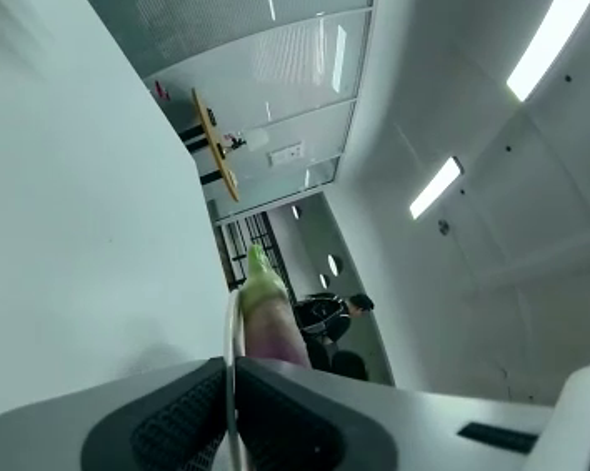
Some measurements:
<question>Which is nearer in depth, pixel (280, 115) or pixel (310, 182)?</question>
<answer>pixel (280, 115)</answer>
<question>How far is pixel (69, 105) from me, looking through this camera? Answer in m. Number only.</question>
<answer>0.1</answer>
<question>i need the depth for pixel (219, 175)
Answer in m. Number only.</question>
<answer>1.9</answer>
<question>I'm wondering how far pixel (219, 175) is from pixel (444, 110). Answer in m. Number only.</question>
<answer>2.4</answer>
<question>Pixel (299, 99) — depth? Answer in m. Number only.</question>
<answer>2.4</answer>
<question>is pixel (435, 337) behind pixel (444, 110) depth-wise
(Y/N)</question>
<answer>Y</answer>
